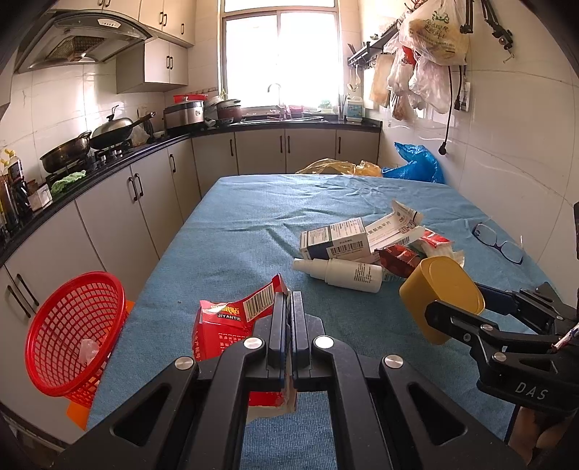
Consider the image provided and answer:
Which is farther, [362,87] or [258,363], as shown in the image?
[362,87]

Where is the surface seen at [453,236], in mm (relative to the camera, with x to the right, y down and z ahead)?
(302, -7, 326)

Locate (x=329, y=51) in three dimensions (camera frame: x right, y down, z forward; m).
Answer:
(0.391, -1.797, 1.511)

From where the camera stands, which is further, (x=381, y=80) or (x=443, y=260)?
(x=381, y=80)

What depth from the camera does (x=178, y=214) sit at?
140.5 cm

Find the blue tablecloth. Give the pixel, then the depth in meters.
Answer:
(253, 224), 0.354 meters

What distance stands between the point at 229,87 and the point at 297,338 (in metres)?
2.342

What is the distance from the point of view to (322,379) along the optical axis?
0.064 metres

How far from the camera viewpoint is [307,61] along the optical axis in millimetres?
1590

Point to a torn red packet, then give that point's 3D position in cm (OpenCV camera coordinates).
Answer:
(224, 325), at (-3.6, 4.9, 11.8)

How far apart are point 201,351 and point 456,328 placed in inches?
5.79

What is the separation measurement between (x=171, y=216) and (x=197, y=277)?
1262mm

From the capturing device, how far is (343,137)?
1459 mm

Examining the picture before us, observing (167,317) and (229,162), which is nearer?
(167,317)

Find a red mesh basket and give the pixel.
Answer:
(72, 333)

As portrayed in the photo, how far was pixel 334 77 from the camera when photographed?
1662 millimetres

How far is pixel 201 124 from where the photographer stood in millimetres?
1503

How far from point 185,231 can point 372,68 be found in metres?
1.812

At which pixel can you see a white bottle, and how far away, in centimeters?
(344, 275), 22.5 centimeters

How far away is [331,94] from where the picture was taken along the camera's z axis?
176.0cm

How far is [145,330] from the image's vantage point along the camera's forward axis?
17.8 cm
